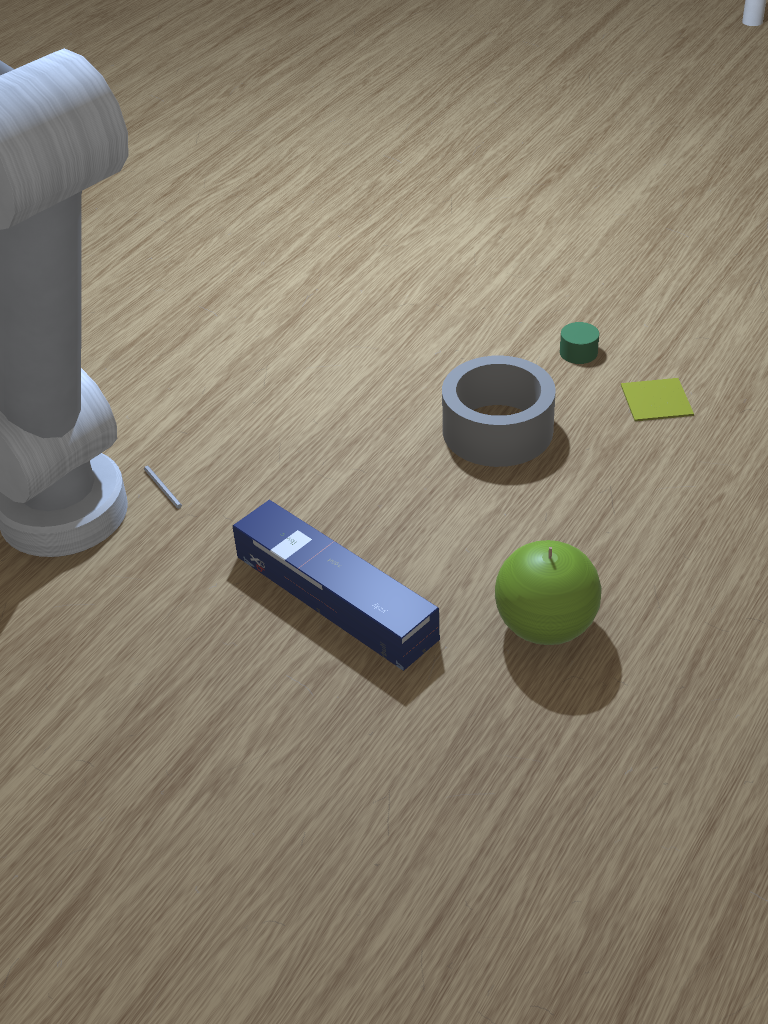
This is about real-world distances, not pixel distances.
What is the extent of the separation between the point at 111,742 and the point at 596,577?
1.247 ft

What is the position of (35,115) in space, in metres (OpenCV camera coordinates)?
(-0.213, -0.242, 0.803)

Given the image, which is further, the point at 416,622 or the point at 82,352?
the point at 82,352

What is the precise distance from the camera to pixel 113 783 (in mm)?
939

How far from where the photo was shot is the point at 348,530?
3.677 ft

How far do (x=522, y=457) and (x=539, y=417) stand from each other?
4.1cm

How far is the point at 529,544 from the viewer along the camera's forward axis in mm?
1002

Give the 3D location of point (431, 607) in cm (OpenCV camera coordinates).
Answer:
(3.6, 7.2, 99.9)

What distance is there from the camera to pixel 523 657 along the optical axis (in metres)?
1.01

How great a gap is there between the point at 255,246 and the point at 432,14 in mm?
653

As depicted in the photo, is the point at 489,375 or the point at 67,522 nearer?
the point at 67,522

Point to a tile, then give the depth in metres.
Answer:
(656, 399), 1.229 metres

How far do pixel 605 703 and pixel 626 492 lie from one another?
235 mm

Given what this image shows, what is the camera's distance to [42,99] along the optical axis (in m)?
0.81

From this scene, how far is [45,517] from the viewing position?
109.7 centimetres

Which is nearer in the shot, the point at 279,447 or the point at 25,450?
the point at 25,450

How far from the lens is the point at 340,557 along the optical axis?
1043 millimetres

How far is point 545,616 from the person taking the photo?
97.0 centimetres
